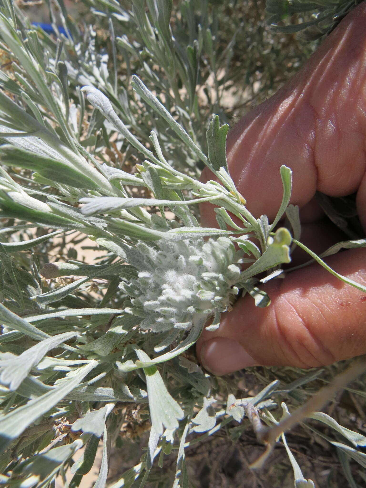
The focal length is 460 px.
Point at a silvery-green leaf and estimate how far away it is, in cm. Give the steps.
Location: (129, 203)
Endpoints: (84, 205), (211, 199)
Size in the image = sqrt((211 - 84)^2 + (205 - 199)^2) = 127 px
True size ≈ 3.3 cm
Depth = focal length * true size / size in the image = 460 * 3.3 / 127 = 12.0 cm
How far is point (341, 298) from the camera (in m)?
0.16
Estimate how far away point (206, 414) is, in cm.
15.2
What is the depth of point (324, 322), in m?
0.16
